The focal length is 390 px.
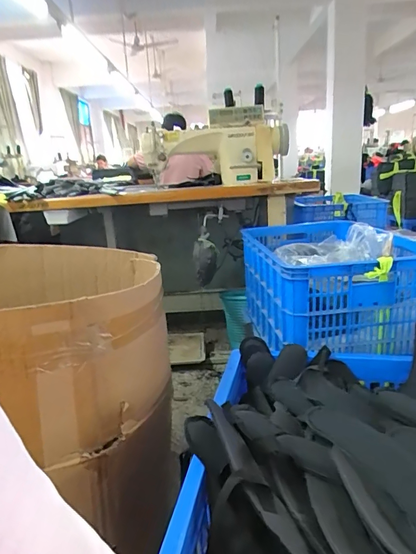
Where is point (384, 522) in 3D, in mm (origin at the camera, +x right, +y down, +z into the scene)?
(220, 307, 485)

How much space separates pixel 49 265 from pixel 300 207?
48.44 inches

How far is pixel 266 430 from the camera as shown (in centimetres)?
63.1

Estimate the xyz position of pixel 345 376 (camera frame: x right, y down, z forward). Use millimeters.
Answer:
(294, 213, 831)

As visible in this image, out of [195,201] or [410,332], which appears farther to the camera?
[195,201]

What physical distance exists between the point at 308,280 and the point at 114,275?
52.1 centimetres

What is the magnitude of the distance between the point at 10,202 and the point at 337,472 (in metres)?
1.333

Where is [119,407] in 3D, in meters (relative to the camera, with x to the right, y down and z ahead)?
(-0.158, 0.232, 0.690)

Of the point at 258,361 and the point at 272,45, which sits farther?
the point at 272,45

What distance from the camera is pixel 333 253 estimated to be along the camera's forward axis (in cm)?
107.2

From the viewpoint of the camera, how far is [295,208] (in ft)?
6.198

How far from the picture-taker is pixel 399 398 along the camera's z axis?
0.681 metres

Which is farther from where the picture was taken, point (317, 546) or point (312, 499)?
point (312, 499)

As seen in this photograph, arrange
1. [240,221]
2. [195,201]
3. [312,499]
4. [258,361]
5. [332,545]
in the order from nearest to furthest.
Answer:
[332,545]
[312,499]
[258,361]
[195,201]
[240,221]

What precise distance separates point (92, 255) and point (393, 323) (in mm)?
800

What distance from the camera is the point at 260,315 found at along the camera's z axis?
4.033 ft

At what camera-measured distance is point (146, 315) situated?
72.7 centimetres

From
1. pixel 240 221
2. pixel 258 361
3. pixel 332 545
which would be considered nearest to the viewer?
pixel 332 545

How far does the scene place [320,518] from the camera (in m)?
0.509

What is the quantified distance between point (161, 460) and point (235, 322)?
2.653ft

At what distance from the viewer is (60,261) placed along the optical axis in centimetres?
109.4

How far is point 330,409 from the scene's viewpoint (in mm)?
690

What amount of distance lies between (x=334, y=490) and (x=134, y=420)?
35.7cm
